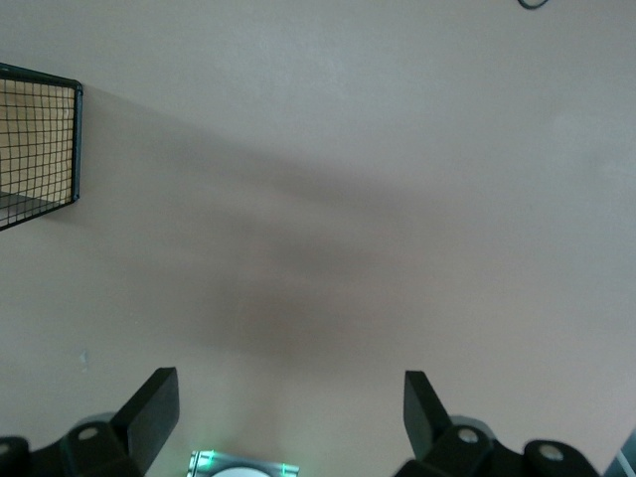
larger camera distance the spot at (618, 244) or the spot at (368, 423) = The spot at (368, 423)
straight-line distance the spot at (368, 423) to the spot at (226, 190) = 47 cm
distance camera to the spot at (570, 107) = 52 cm
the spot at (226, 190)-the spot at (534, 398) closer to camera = The spot at (226, 190)
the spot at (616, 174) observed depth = 55 cm
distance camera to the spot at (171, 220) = 54 cm
